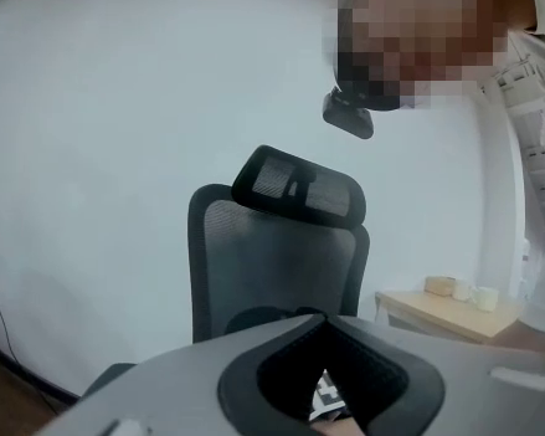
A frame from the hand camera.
* **camera-to-spot at pixel column 337, row 261 distance:** 508 mm
* **measured distance the spot at pixel column 338, row 175 to the spot at pixel column 248, row 252:** 307 mm
* **the spot at pixel column 338, row 175 distance from viewpoint:** 483 mm
* **the spot at pixel column 209, row 232 distance from viewpoint:** 382 mm
* **lens-to-spot at pixel column 240, row 268 distance:** 409 mm
* **the spot at pixel column 298, row 177 distance from lens:** 451 mm
